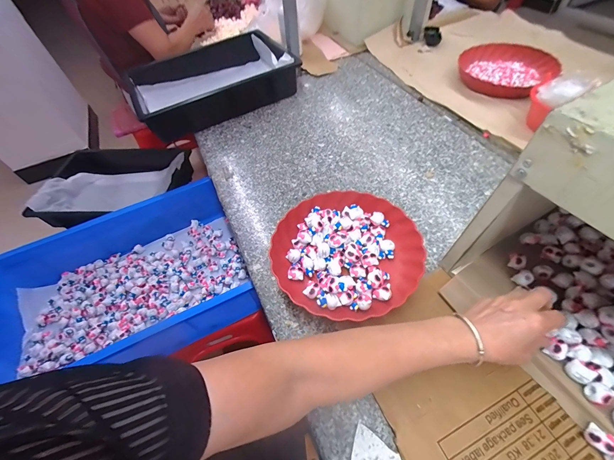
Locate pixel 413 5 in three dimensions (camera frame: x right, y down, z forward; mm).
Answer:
(349, -740, 921)

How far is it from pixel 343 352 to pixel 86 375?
0.219 m

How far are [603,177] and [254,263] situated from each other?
0.454 m

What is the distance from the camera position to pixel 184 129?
2.493 feet

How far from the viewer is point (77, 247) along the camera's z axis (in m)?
0.788

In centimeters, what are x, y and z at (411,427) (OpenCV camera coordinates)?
(12.7, 24.1, 34.1)

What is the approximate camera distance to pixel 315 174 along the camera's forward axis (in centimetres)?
63.6

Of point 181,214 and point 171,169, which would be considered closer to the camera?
point 181,214

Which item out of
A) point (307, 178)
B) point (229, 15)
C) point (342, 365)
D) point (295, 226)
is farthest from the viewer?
point (229, 15)

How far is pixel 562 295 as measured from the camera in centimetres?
41.1

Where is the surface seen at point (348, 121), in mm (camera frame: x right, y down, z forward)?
(110, -287, 740)

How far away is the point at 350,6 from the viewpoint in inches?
36.59

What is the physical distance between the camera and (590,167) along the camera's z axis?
0.761 ft

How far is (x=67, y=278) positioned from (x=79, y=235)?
14.8 cm

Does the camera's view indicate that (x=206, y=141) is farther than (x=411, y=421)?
Yes

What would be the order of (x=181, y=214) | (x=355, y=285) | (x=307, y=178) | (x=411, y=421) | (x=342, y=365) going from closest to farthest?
(x=342, y=365), (x=411, y=421), (x=355, y=285), (x=307, y=178), (x=181, y=214)

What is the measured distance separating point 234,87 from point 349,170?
375 millimetres

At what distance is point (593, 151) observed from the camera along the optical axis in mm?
226

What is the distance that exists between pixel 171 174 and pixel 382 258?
2.741 ft

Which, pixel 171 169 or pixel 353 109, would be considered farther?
pixel 171 169

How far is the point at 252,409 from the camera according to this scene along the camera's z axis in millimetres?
240

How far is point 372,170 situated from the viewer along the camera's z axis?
0.626 meters

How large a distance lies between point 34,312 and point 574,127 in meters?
1.118
